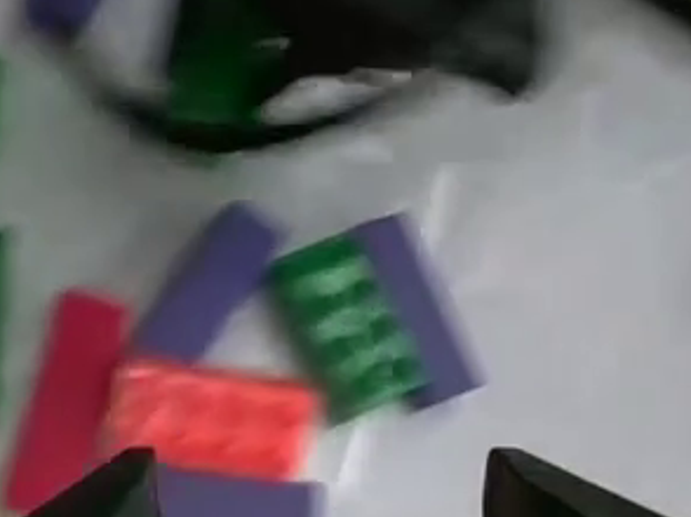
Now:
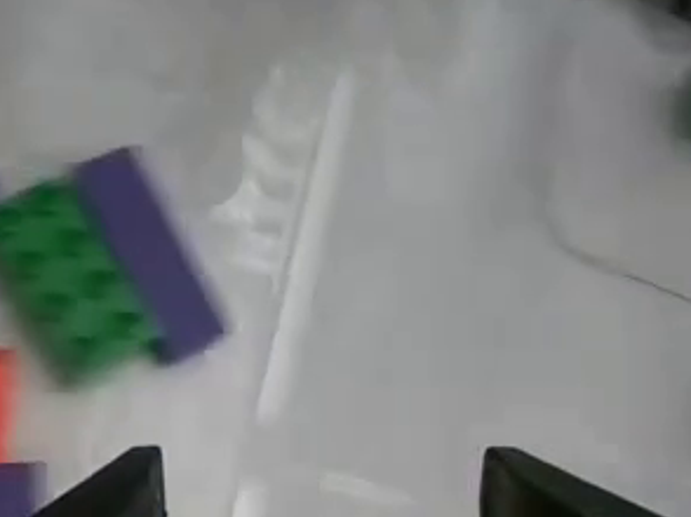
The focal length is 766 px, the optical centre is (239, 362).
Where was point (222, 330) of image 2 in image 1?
[475, 383]
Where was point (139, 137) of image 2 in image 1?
[406, 208]
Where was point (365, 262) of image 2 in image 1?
[593, 339]
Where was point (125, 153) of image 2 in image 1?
[394, 220]
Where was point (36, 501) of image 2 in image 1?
out of view
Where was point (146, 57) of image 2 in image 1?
[411, 138]
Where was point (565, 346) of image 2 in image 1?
out of view
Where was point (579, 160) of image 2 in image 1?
out of view
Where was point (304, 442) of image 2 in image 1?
hidden
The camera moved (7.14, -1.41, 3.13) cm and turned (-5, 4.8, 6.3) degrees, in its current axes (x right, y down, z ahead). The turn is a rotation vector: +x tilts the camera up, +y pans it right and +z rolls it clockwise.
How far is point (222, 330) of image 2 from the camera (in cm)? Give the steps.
In image 1: (475, 383)
Lens distortion: small
With the camera's turn undone = (475, 383) rotated by (5, -4.8, -6.3) degrees = (404, 294)
Parallax in x = 404 - 222 = 182 px
Pixels from centre = 404 - 239 = 165 px
Depth = (focal length * move right - pixels from centre * move ahead) / parallax = (766 * 7.14 - 165 * 3.13) / 182 = (5469.24 - 516.45) / 182 = 4952.79 / 182 = 27.2 cm
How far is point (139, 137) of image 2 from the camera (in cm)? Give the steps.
In image 1: (406, 208)
Lens distortion: small
With the camera's turn undone = (406, 208) rotated by (5, -4.8, -6.3) degrees = (321, 126)
Parallax in x = 321 - 139 = 182 px
Pixels from centre = 321 - 239 = 82 px
Depth = (focal length * move right - pixels from centre * move ahead) / parallax = (766 * 7.14 - 82 * 3.13) / 182 = (5469.24 - 256.66) / 182 = 5212.58 / 182 = 28.6 cm
